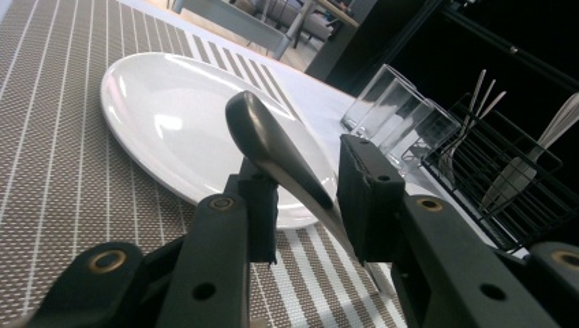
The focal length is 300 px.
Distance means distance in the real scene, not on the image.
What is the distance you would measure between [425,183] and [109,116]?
469 mm

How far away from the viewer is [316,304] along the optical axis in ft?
0.598

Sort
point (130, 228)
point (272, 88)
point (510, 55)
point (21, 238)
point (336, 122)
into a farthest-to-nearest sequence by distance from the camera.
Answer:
point (510, 55) → point (336, 122) → point (272, 88) → point (130, 228) → point (21, 238)

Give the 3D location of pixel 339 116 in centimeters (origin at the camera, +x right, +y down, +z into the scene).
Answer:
(8.5, -7.8, 50.0)

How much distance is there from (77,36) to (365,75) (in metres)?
1.755

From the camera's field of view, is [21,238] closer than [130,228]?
Yes

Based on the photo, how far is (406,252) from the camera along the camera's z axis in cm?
7.6

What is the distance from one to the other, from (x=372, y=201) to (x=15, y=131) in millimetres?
181

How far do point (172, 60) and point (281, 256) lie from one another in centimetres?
20.1

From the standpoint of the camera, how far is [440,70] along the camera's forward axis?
153.3cm

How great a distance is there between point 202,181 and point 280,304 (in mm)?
92

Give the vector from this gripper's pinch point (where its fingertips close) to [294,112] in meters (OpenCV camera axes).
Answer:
(0.002, -0.063, 0.289)

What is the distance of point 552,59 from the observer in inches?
43.90

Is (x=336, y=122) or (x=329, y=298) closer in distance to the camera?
(x=329, y=298)

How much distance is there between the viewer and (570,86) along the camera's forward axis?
1.049 m

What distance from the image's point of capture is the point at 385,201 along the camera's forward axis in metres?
0.080

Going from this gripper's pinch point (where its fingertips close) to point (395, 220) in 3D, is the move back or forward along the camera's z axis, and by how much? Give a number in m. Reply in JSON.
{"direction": "back", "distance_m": 0.026}

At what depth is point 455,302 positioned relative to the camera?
5.0cm

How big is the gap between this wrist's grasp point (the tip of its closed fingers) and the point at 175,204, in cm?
10.4

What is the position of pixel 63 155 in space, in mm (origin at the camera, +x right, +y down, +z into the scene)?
(-121, -4, 158)

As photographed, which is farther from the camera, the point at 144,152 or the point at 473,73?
the point at 473,73

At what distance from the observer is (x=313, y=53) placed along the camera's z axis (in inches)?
161.71

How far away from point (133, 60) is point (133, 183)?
11.4 cm

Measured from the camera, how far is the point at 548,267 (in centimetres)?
5.8

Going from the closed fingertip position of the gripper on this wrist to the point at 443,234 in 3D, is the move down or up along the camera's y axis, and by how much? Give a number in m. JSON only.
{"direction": "down", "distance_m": 0.020}

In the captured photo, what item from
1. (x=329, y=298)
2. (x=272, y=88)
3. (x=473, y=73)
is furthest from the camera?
(x=473, y=73)

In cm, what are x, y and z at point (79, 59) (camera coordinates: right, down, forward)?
(-15.9, -7.9, 22.4)
